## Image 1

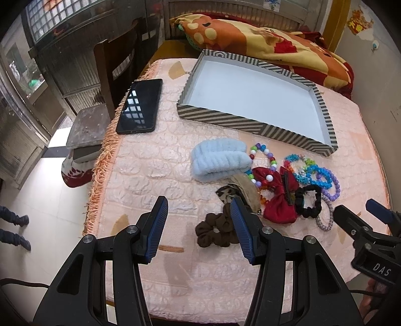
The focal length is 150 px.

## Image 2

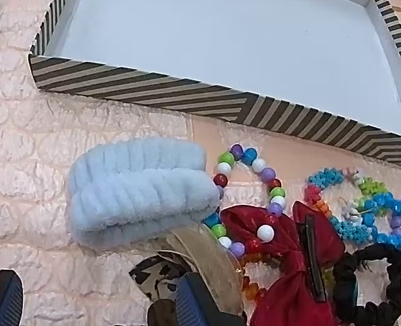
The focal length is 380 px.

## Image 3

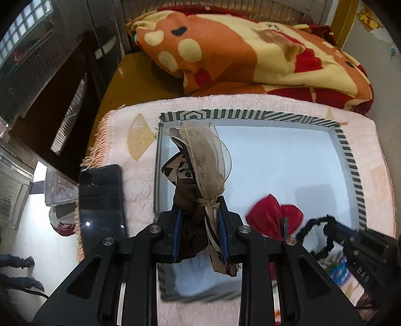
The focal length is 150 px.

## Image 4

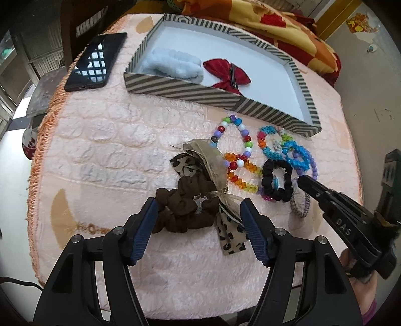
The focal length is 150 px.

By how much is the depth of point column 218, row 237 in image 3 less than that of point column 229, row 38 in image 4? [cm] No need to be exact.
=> 17 centimetres.
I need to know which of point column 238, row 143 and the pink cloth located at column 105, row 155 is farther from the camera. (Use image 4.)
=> Point column 238, row 143.
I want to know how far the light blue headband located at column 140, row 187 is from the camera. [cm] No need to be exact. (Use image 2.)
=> Around 19 centimetres.
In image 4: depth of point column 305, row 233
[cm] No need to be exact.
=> Around 19 centimetres.
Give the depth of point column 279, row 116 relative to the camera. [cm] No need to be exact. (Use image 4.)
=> Around 20 centimetres.
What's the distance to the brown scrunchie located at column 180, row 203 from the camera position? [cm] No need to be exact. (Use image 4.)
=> Around 14 centimetres.
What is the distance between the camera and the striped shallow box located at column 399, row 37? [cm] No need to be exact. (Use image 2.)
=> Around 34 centimetres.
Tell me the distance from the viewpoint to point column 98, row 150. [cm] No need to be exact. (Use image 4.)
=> Around 15 centimetres.
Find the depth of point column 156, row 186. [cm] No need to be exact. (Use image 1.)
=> Around 21 centimetres.
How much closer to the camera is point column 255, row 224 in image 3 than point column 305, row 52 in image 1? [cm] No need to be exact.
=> 13 centimetres.
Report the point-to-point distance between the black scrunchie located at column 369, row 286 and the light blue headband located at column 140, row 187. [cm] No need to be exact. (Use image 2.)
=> Around 17 centimetres.
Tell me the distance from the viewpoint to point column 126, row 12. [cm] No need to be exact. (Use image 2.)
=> Around 31 centimetres.
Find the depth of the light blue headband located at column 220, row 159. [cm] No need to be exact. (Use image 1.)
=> Around 19 centimetres.
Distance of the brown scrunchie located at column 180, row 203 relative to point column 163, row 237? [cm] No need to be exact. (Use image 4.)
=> Around 4 centimetres.
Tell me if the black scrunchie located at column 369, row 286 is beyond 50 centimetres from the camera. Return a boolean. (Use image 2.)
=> False
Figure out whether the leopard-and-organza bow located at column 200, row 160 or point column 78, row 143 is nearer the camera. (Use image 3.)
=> The leopard-and-organza bow located at column 200, row 160.
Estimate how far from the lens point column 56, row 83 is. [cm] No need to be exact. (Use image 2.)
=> Around 24 centimetres.
